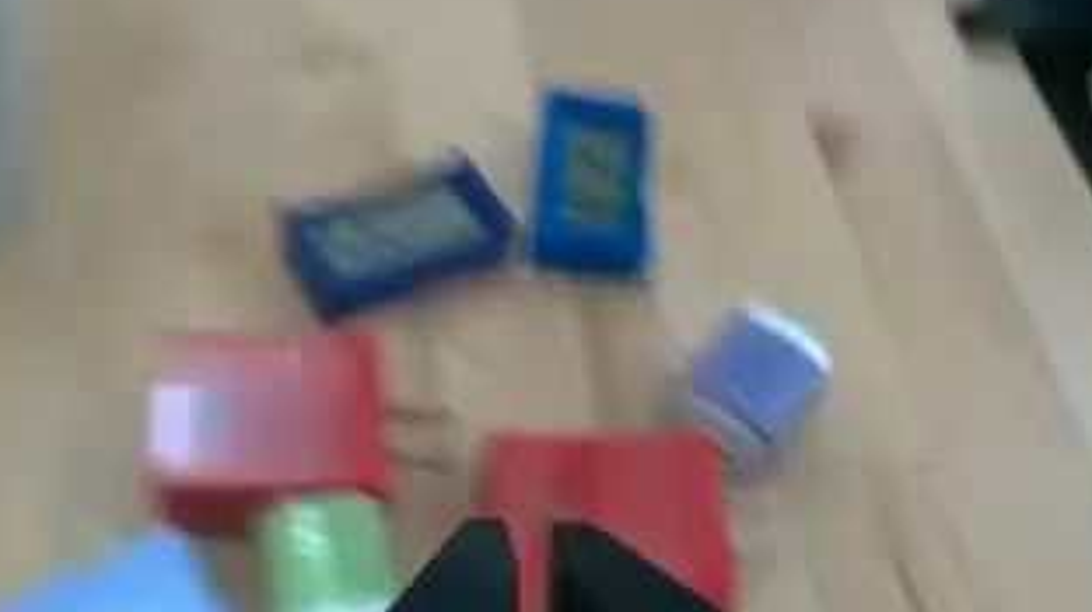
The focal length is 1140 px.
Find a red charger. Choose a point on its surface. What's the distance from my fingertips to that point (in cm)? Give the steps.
Where the fingertips would meet: pixel (527, 559), depth ~ 11.0 cm
Red charger: pixel (267, 403), depth ~ 27.8 cm
Forward = object depth - fingertip depth = 27.8 - 11.0 = 16.8 cm
Right of the fingertips ~ -4.8 cm
Down from the fingertips ~ -0.9 cm
Distance = sqrt(forward**2 + right**2 + down**2) = sqrt(16.8**2 + (-4.8)**2 + (-0.9)**2) = 17.5 cm
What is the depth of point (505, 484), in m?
0.27
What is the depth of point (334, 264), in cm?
32.4
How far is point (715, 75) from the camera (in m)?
0.41
